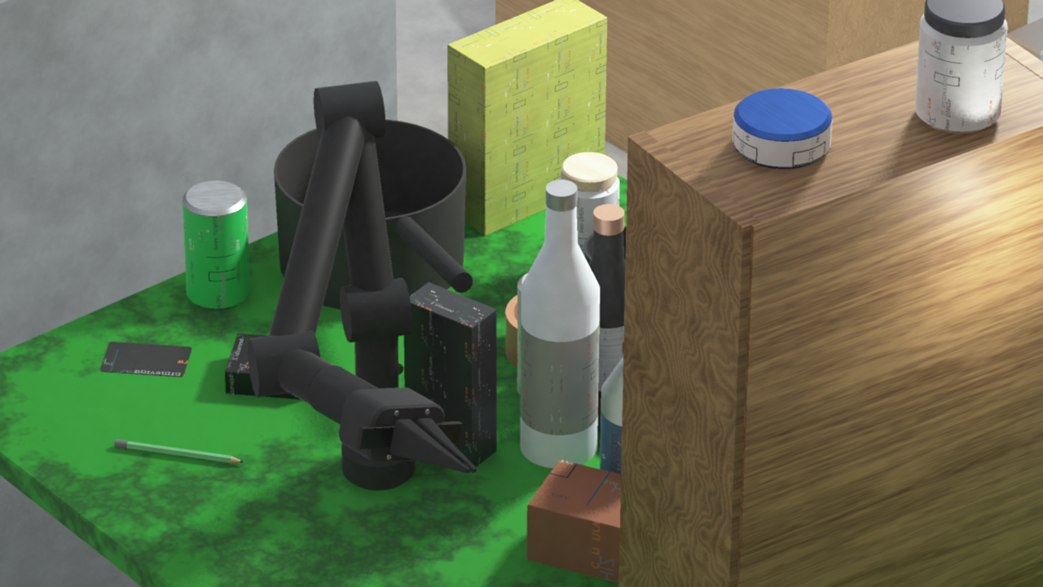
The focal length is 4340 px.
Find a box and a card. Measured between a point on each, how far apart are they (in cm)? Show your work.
Box: pixel (525, 107), depth ≈ 456.5 cm
Card: pixel (146, 359), depth ≈ 441.5 cm
Gap across the image ≈ 46.8 cm
Depth gap = 456.5 - 441.5 = 15.0 cm
Total distance = √(gap across the image² + depth gap²) = √(46.8² + 15.0²) = 49.1 cm
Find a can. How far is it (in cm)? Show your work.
Location: (216, 244)
Edges: (213, 181), (219, 309)
Apparent size = √((219 - 213)² + (309 - 181)²) = 128 px
True size ≈ 13.4 cm
Distance from the camera = focal length × true size / apparent size = 4340 × 13.4 / 128 = 454.3 cm
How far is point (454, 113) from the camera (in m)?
4.574
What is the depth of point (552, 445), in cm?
424.6
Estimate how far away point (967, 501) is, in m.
3.966
